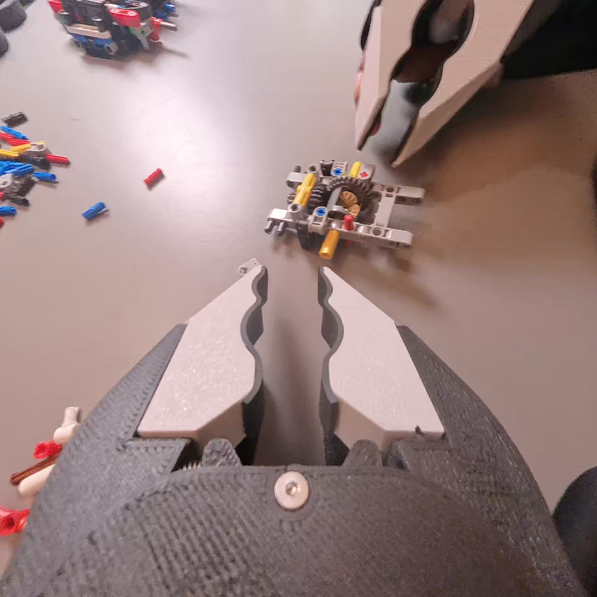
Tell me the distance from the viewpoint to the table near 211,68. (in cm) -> I'd say 24.9 cm.
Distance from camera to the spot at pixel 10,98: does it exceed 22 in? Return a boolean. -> False
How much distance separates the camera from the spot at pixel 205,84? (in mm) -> The depth is 241 mm.
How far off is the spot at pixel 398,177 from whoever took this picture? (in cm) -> The depth is 20.3 cm.
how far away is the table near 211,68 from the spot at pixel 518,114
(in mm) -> Straight line: 258 mm.
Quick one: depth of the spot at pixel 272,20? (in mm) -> The depth is 276 mm.
